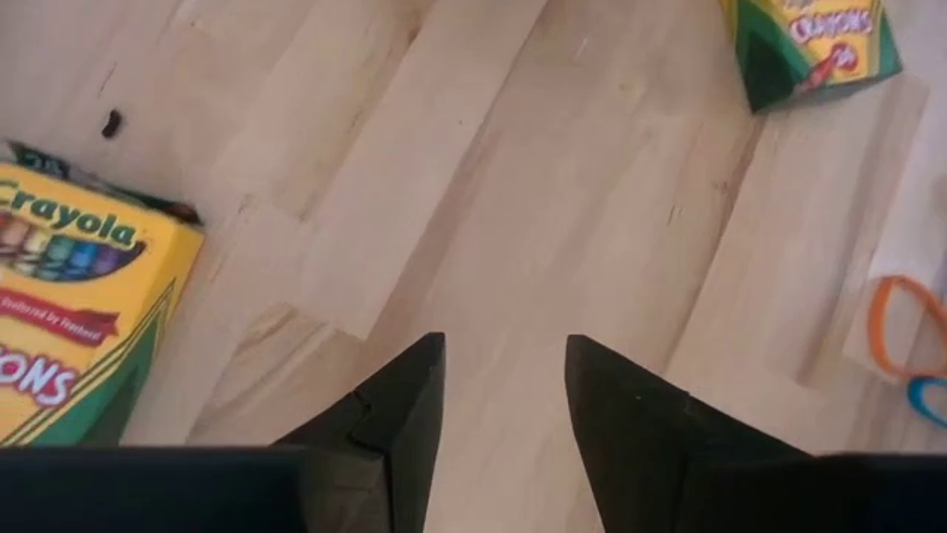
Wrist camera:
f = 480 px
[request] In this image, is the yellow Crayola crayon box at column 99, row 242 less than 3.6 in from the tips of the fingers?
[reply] No
